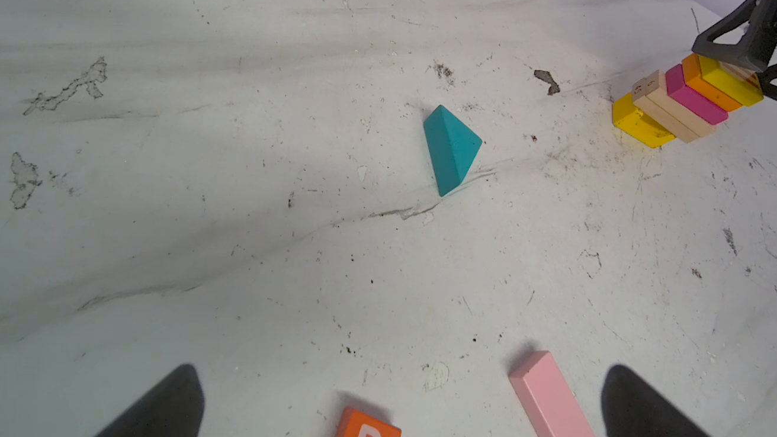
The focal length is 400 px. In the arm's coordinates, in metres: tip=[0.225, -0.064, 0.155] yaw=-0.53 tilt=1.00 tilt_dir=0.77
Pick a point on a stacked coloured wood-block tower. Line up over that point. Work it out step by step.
Stacked coloured wood-block tower: at (676, 107)
Going straight down, the gripper lands at: (296, 389)
Error right in the image ≈ 0.316 m
Error up in the image ≈ 0.216 m
Image right, in the arm's axes = (cos(yaw), sin(yaw)) = (cos(-0.53), sin(-0.53)) = (0.863, -0.506)
Image up, in the arm's axes = (-sin(yaw), cos(yaw)) = (0.506, 0.863)
Move = error right × image right + error up × image up = 0.316 × (0.863, -0.506) + 0.216 × (0.506, 0.863) = (0.382, 0.027) m
Target = tip + move = (0.225, -0.064) + (0.382, 0.027) = (0.607, -0.037) m
Distance to move = √(0.382² + 0.027²) = 0.383 m
Already lined up (within 0.02 m)? 0.383 ≥ 0.02, so no
